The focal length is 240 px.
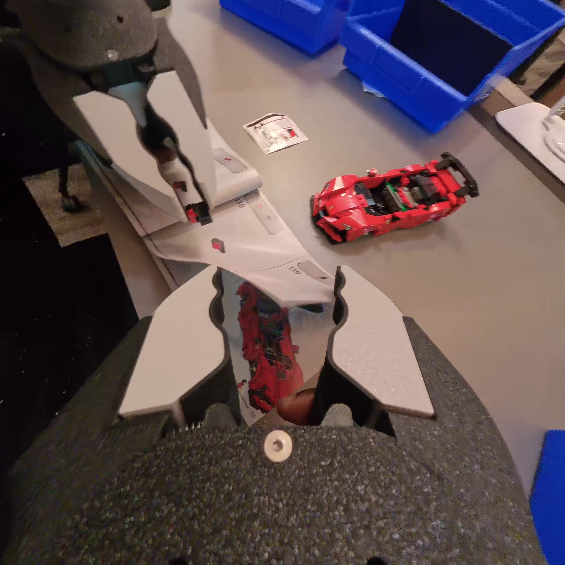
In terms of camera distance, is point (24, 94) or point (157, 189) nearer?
point (157, 189)

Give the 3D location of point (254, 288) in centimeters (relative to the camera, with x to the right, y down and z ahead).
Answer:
(-2.5, 0.6, 21.3)

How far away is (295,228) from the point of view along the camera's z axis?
247 millimetres

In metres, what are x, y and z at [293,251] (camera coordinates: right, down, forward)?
(0.011, -0.031, 0.235)

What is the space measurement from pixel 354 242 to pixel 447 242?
0.118 metres

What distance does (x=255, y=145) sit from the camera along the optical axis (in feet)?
0.931

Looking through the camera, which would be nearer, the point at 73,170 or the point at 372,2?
the point at 372,2

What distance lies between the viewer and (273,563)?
0.037 meters

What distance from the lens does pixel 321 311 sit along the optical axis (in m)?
0.216

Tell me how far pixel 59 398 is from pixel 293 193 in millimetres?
277

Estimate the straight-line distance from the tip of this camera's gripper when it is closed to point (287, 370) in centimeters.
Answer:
9.3

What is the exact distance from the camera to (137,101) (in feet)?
0.581

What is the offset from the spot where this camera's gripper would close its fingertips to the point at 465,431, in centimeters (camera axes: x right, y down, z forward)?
(4.5, 4.4, -8.8)

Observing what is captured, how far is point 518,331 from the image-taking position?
24.6cm

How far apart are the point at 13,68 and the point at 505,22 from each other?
2.238 feet

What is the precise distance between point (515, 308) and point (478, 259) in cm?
6.3

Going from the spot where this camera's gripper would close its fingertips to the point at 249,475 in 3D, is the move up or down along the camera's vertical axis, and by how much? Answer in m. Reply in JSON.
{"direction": "down", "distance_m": 0.046}

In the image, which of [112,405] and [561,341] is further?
[561,341]

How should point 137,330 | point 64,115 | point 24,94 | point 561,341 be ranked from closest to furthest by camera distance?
point 137,330 < point 64,115 < point 24,94 < point 561,341

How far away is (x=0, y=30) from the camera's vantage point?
16.8cm

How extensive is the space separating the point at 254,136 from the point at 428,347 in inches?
11.82

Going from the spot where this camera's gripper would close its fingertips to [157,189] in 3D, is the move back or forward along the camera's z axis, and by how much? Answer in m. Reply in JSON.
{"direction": "forward", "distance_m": 0.021}

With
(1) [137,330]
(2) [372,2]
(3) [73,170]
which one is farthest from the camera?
(3) [73,170]

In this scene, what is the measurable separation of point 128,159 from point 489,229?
38.9 cm

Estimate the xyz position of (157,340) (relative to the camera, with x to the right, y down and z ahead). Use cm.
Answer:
(-4.1, 1.9, 7.9)

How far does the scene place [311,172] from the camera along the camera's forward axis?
0.283 meters

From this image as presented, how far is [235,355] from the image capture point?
0.189 meters
